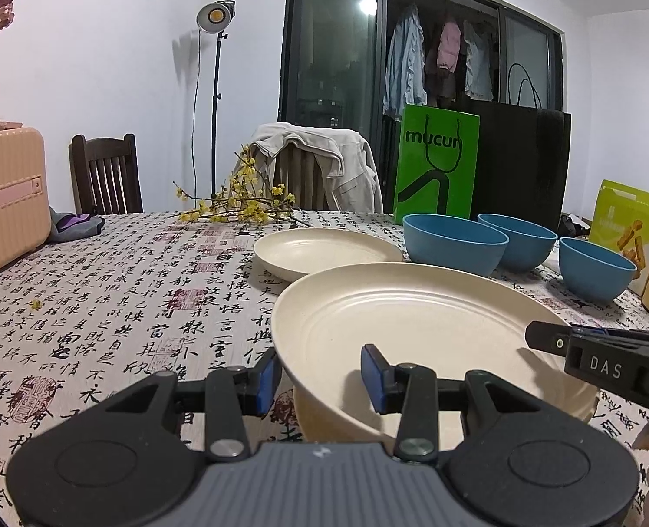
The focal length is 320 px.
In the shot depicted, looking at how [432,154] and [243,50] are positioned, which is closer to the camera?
[432,154]

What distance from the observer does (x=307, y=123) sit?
6.747 feet

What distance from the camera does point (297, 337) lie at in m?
0.179

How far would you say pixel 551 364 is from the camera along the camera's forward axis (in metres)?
0.168

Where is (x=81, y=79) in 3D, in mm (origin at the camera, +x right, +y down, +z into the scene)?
(-763, -589, 681)

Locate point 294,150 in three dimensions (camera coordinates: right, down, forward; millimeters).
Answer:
(-131, -490, 1345)

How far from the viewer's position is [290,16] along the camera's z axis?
1717 millimetres

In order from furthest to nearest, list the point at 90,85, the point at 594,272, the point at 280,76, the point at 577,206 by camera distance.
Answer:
1. the point at 577,206
2. the point at 280,76
3. the point at 90,85
4. the point at 594,272

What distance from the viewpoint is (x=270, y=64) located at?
175.4cm

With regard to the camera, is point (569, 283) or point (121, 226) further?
point (121, 226)

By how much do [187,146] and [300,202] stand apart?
0.907m

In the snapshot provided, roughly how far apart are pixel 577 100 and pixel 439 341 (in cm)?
324.5

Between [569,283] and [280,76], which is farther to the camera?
[280,76]

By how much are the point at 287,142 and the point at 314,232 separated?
0.917 metres

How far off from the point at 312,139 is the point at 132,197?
2.571 feet

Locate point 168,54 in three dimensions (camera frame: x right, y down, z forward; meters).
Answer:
(-0.834, -1.131, 1.329)

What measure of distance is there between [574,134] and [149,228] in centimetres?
322.6

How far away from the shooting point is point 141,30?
3.187 ft

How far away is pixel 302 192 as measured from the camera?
140.1 cm

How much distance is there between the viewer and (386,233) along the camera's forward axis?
64.4 cm

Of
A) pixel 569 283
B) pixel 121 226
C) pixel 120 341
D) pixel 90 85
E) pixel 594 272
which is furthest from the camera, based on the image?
pixel 90 85

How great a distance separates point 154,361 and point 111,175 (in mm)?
1038

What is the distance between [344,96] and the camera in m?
2.022
